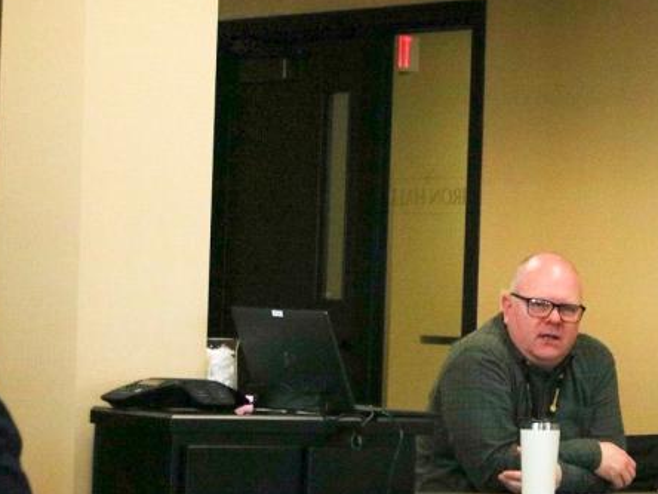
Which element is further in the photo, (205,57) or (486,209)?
(486,209)

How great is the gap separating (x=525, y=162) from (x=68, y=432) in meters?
3.58

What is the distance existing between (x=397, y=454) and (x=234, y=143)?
14.7 ft

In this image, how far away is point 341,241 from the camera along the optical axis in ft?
29.7

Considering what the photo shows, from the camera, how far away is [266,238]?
30.4 feet

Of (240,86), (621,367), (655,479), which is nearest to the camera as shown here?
(655,479)

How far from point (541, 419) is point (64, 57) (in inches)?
64.4

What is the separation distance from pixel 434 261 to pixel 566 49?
44.1 inches

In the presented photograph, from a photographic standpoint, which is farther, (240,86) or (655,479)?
(240,86)

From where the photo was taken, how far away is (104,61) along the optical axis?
205 inches

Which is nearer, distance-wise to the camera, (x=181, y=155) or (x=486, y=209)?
(x=181, y=155)

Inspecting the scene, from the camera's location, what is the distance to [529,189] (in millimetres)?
8270

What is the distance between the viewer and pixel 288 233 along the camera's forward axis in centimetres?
916

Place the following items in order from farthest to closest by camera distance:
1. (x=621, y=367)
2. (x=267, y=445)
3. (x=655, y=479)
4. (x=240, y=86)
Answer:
(x=240, y=86) > (x=621, y=367) > (x=655, y=479) > (x=267, y=445)

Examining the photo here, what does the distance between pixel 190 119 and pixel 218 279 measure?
4.06 meters

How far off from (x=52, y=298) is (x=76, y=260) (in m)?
0.13

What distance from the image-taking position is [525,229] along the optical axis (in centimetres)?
826

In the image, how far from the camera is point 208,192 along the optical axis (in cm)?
543

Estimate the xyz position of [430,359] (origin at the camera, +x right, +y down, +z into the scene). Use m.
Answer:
(0.43, 0.48, 8.73)

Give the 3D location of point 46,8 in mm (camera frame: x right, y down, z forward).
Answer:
(-717, -605, 5273)

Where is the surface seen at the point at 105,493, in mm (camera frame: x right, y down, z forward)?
(-544, 600, 5024)

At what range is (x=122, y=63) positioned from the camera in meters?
5.24

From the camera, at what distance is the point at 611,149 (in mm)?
8020
